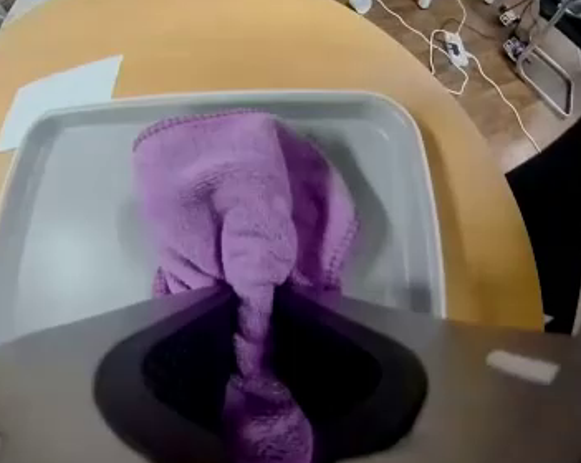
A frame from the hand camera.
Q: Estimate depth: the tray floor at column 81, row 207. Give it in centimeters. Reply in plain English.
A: Looks like 12.2 centimeters.
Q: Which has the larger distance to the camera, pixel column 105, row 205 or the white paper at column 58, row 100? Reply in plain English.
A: The more distant is the white paper at column 58, row 100.
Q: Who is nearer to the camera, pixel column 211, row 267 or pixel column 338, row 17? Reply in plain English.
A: That would be pixel column 211, row 267.
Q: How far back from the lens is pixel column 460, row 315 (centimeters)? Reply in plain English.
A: 13.5 centimeters or so.
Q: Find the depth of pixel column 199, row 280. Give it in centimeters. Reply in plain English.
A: The camera is 10.5 centimeters from pixel column 199, row 280.
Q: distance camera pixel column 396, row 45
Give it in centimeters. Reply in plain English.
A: Approximately 16.0 centimeters.
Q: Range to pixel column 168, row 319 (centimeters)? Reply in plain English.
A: Somewhere near 7.2 centimeters.
